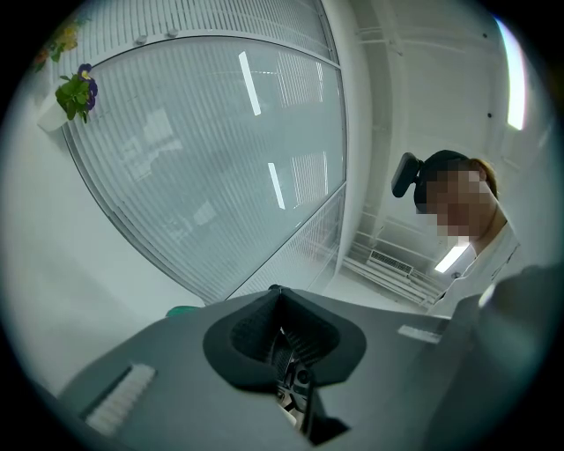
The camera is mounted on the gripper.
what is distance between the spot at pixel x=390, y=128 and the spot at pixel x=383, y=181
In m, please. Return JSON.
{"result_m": 0.88}
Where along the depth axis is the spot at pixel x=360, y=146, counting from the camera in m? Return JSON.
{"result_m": 1.32}
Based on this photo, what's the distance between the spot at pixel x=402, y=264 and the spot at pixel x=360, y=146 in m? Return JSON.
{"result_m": 2.18}
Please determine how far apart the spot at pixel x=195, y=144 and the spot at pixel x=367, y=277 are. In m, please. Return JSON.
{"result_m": 3.14}
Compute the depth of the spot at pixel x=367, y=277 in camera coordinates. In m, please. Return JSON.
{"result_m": 2.35}
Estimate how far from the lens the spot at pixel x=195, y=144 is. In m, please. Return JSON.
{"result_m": 0.34}
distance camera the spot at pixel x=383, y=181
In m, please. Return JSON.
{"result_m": 1.91}
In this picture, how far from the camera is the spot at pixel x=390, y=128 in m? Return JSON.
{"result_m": 1.36}
